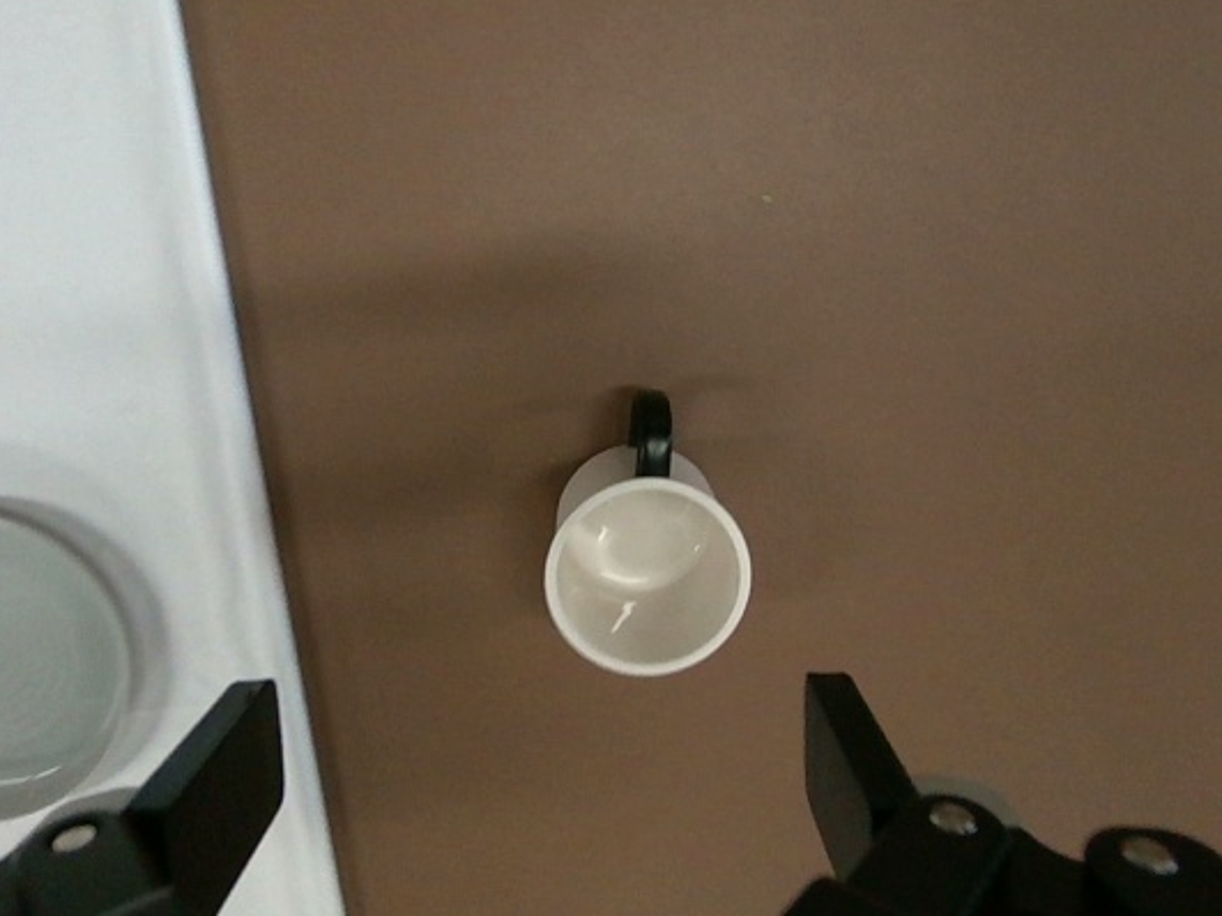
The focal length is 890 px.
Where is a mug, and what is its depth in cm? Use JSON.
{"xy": [650, 558], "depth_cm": 49.4}
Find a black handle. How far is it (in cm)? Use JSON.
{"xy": [650, 433], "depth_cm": 43.8}
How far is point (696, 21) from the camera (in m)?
0.452
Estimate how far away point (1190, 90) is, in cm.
45.9
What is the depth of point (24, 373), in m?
0.477
